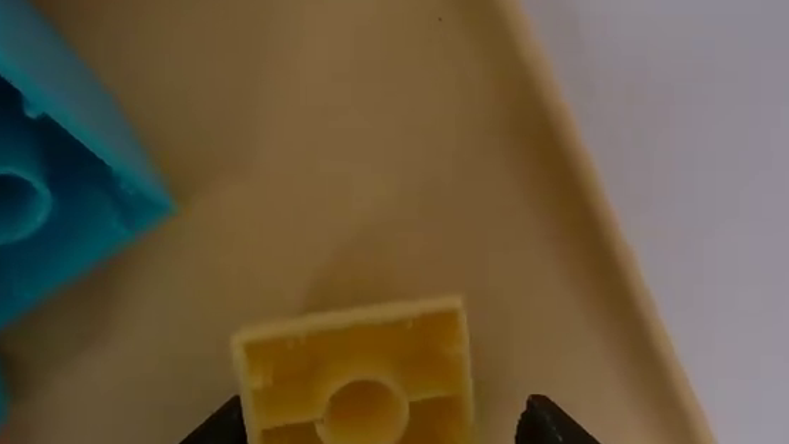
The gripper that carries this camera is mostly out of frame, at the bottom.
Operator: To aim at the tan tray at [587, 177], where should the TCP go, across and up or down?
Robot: 36 millimeters to the right, 37 millimeters up
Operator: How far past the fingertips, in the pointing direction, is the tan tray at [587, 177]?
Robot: 23 millimeters
